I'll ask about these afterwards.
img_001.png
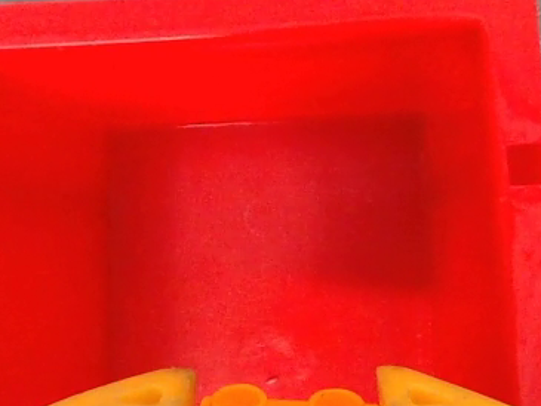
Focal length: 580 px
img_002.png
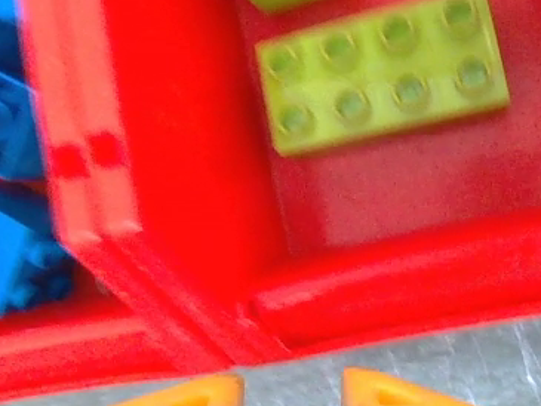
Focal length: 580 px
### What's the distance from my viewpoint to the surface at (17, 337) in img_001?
Around 5.1in.

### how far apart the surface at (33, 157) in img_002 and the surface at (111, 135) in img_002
Around 3.7in.

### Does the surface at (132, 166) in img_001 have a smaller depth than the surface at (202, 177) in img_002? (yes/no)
No.

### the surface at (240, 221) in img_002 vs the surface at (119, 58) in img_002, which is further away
The surface at (240, 221) in img_002.

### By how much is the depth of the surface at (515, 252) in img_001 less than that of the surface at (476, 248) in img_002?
1.0in.

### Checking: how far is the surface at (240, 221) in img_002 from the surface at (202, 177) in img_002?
Around 0.8in.

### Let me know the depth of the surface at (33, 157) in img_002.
Around 7.7in.

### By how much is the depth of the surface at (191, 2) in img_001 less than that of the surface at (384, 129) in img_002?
2.0in.

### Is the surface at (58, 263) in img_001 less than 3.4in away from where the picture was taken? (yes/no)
No.

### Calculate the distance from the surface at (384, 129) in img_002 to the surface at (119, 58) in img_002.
Around 2.9in.

